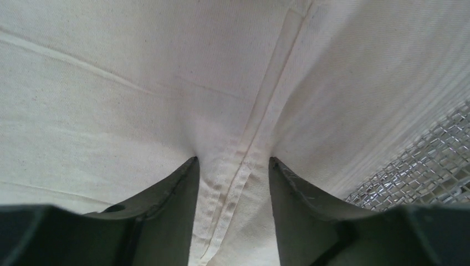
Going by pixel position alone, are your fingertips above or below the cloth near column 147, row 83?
The fingertips appear below the cloth near column 147, row 83 in the image.

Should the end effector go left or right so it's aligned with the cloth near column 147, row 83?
Left, judging by the image.

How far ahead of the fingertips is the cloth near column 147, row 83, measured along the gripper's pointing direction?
Approx. 2.2 centimeters.

